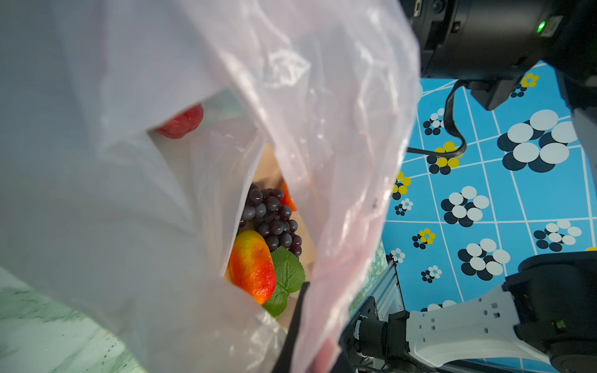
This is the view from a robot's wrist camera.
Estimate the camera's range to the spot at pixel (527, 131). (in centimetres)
52.9 centimetres
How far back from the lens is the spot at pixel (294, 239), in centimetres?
30.4 centimetres
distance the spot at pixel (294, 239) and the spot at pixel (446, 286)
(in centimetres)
60.5 centimetres
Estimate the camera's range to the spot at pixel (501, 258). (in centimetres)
56.6 centimetres
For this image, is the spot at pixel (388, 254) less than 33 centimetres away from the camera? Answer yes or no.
No
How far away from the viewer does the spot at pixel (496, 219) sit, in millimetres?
569 millimetres
